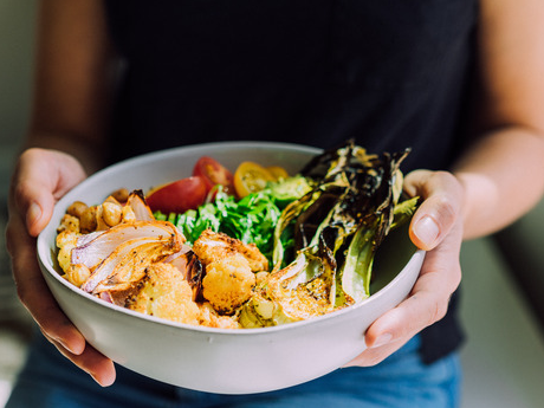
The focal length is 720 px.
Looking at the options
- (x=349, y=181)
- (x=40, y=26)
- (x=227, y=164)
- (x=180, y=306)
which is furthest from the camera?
(x=40, y=26)

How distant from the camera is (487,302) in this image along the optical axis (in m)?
1.13

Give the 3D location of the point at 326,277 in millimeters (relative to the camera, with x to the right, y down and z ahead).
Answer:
(42, 56, 546)

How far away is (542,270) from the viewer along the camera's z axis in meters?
1.22

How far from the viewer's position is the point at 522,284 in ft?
4.30

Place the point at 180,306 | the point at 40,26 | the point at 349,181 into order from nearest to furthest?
the point at 180,306, the point at 349,181, the point at 40,26

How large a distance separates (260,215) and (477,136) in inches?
15.8

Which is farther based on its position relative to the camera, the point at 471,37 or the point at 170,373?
the point at 471,37

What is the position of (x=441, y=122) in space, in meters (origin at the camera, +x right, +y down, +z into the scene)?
(0.21, -0.10, 0.90)

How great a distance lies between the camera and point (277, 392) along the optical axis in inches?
29.9

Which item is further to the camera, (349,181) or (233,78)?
(233,78)

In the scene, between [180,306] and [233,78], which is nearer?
[180,306]

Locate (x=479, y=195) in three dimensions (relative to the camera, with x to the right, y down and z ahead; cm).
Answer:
(22, -1, 76)

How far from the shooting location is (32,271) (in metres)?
0.59

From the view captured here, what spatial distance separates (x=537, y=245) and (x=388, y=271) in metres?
0.76

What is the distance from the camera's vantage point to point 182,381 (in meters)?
0.52

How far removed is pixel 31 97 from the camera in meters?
2.30

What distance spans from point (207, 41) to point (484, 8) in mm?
330

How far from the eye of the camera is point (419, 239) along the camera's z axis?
520 mm

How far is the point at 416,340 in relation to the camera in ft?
2.73

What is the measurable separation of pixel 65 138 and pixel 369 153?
40cm

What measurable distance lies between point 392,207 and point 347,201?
0.16 feet

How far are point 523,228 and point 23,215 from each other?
3.11 feet
